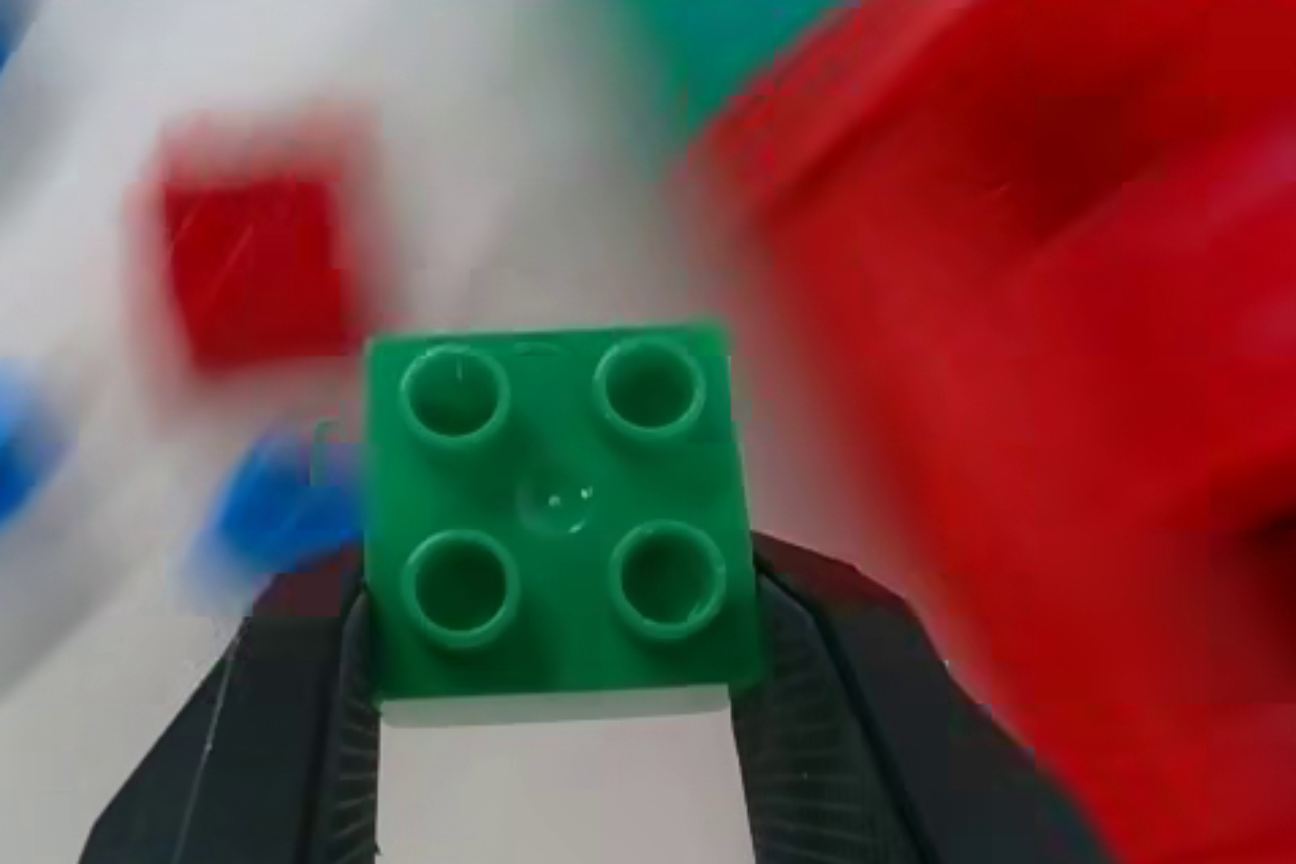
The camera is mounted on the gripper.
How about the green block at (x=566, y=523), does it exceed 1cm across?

Yes

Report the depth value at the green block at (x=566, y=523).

Approximately 8.7cm.

